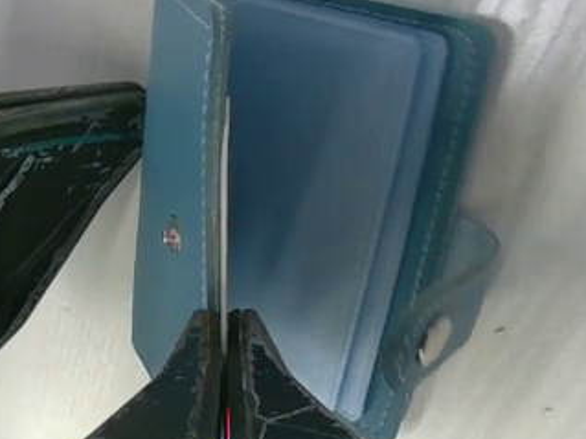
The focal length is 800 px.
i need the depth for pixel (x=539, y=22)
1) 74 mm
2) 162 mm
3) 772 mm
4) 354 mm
2) 162 mm

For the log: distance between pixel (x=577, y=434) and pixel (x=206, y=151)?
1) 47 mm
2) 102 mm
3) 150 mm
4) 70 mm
2) 102 mm

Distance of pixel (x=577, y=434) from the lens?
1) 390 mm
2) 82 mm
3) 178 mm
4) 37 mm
3) 178 mm

